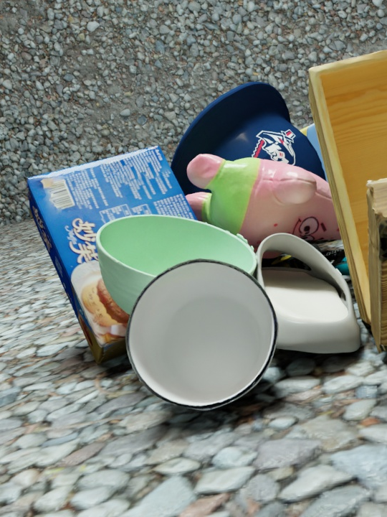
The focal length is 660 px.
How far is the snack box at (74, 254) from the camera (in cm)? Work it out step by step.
Endpoints: (41, 174), (120, 354)
True span ~ 21.6 cm
Apparent span = sqrt((120 - 41)**2 + (354 - 174)**2) = 197 px
Depth = focal length * true span / apparent span = 660 * 21.6 / 197 = 72.4 cm
